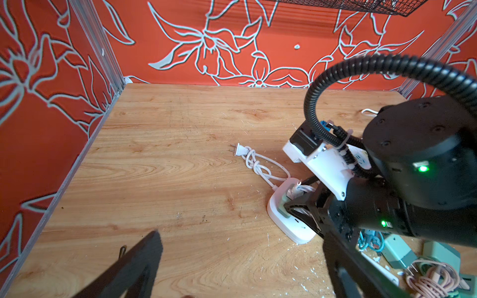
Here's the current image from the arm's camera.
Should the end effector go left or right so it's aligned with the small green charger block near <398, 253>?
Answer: Should be right.
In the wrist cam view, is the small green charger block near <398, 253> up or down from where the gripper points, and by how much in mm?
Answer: Estimate: 209 mm down.
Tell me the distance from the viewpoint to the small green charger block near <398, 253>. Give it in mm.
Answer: Roughly 296 mm.
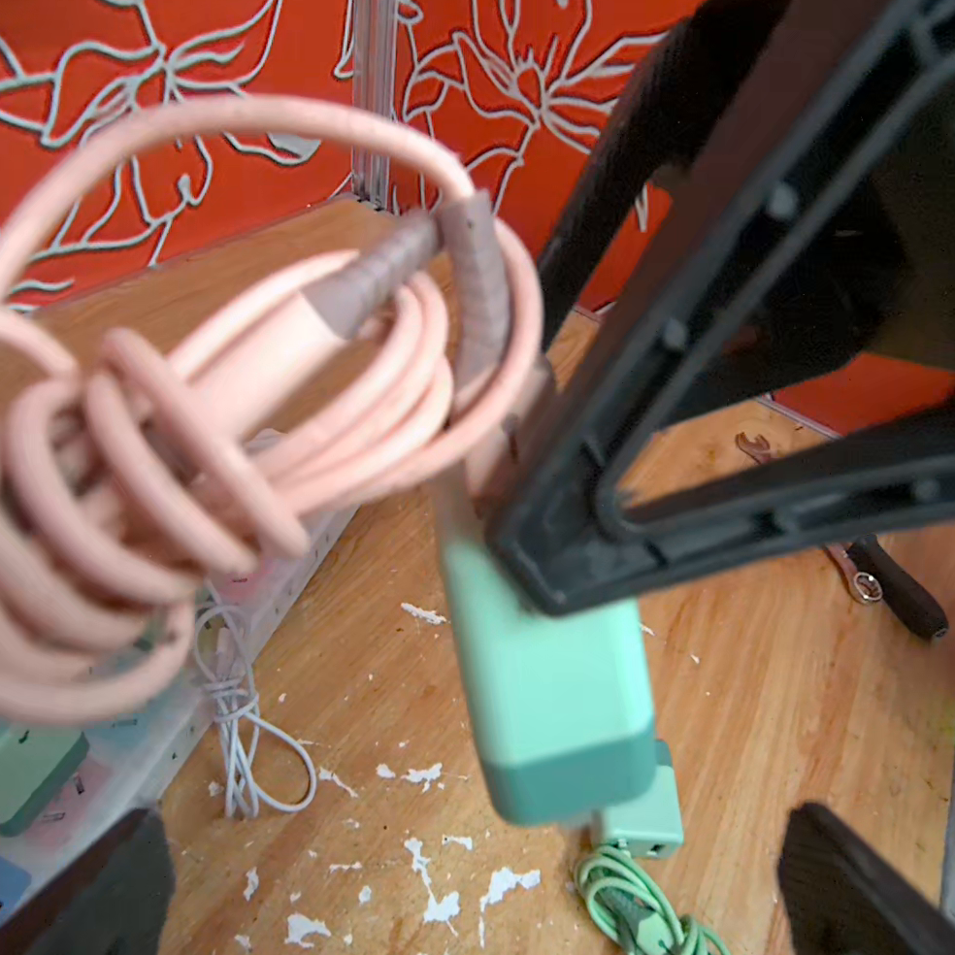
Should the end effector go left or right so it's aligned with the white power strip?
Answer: Should be left.
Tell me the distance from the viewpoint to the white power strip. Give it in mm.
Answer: Roughly 292 mm.
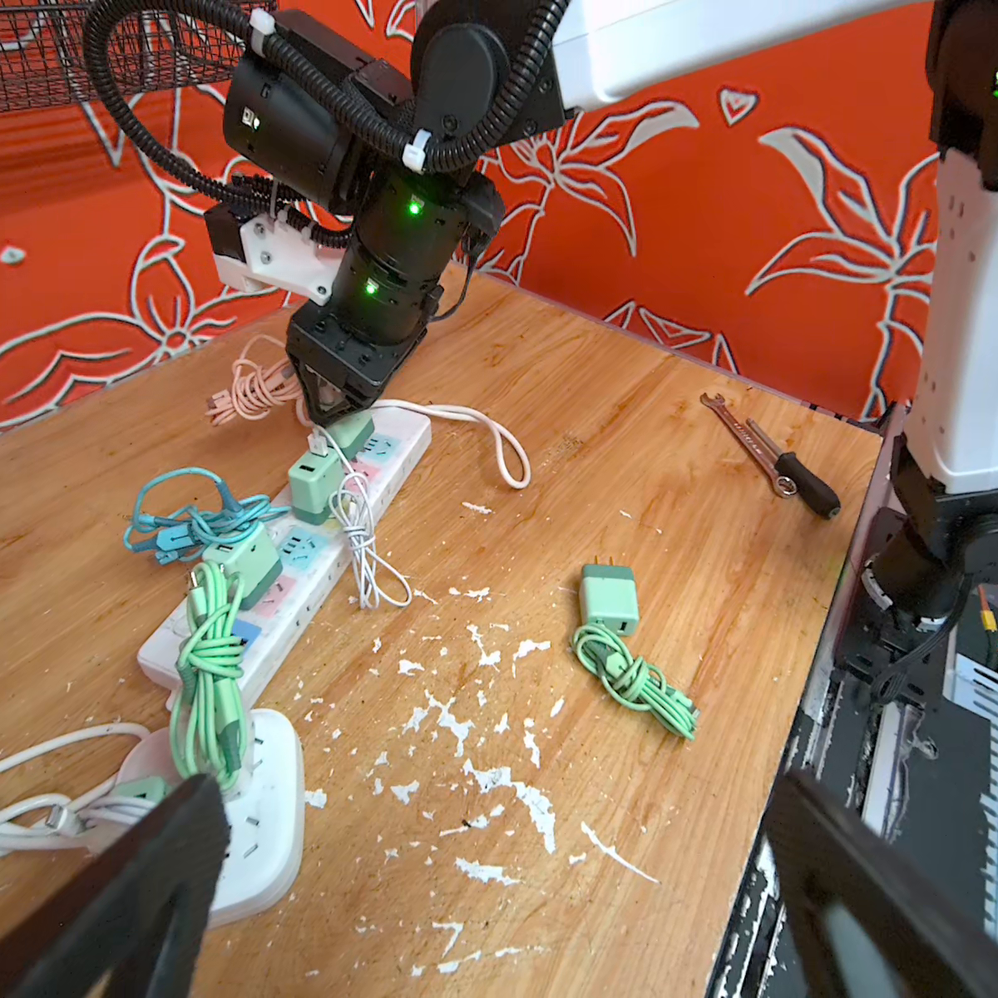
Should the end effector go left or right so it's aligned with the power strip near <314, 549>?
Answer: Should be left.
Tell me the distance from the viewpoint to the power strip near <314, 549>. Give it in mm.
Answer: Roughly 439 mm.
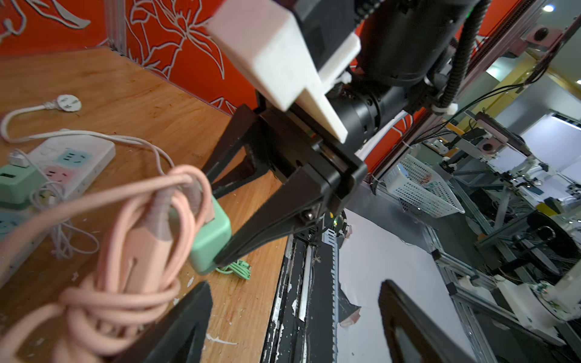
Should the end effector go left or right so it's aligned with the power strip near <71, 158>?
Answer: Should be left.
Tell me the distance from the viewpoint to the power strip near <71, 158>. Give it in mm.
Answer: Roughly 333 mm.
